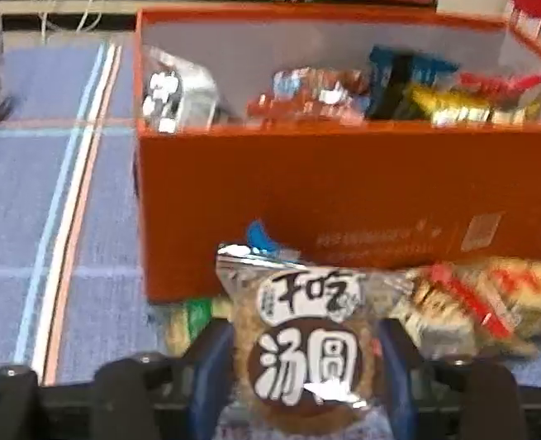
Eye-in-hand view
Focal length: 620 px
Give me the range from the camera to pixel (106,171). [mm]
418

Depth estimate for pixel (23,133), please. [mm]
449

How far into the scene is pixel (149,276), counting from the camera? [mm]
312

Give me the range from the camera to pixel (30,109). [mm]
478

